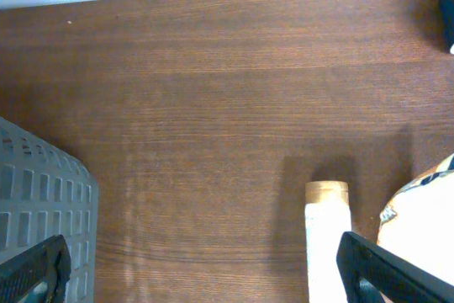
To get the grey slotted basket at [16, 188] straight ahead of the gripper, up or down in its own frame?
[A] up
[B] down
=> [B]
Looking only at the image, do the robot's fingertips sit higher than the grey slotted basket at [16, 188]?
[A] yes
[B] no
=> [B]
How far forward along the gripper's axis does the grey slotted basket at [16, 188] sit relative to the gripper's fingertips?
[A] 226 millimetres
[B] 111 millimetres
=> [B]
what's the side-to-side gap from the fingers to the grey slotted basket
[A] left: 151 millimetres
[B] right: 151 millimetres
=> [A]
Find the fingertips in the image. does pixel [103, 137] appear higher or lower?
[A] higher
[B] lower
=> [A]
